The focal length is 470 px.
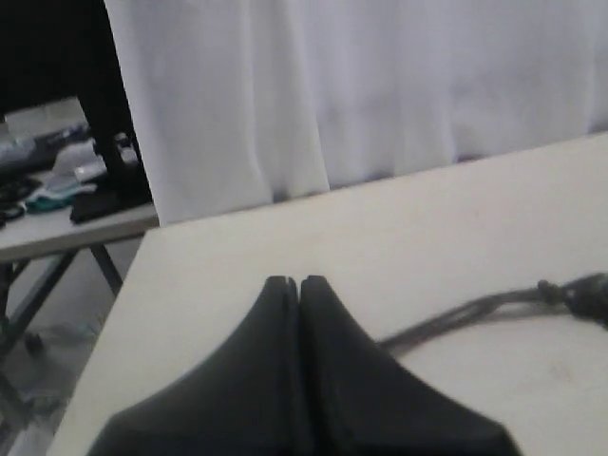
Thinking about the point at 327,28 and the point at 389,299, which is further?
the point at 327,28

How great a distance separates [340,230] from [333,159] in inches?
5.40

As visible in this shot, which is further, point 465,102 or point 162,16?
point 465,102

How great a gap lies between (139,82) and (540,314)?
53.0cm

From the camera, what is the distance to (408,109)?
67.1 centimetres

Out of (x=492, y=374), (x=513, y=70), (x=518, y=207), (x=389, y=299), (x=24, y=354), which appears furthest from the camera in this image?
(x=24, y=354)

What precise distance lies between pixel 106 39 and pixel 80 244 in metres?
0.329

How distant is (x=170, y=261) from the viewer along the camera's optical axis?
0.618 metres

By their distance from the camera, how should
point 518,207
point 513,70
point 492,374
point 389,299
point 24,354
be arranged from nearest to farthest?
point 492,374
point 389,299
point 518,207
point 513,70
point 24,354

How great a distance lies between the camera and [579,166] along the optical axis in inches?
25.03

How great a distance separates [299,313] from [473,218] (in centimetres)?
51.7

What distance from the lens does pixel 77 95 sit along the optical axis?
745 mm

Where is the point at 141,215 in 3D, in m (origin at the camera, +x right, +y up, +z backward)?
(-0.267, -0.013, -0.777)

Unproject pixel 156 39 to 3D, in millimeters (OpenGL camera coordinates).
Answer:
(-182, 209, -587)

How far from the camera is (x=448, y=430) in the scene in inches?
2.11

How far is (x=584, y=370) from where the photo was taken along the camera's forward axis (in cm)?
35.1

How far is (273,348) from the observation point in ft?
0.259

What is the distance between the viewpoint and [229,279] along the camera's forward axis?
21.76 inches

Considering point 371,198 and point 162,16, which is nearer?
point 162,16

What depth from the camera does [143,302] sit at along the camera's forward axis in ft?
1.787

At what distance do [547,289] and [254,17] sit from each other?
446 mm

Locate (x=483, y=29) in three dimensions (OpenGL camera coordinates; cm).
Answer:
(24.2, 23.7, -63.3)

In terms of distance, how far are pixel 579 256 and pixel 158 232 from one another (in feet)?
1.789
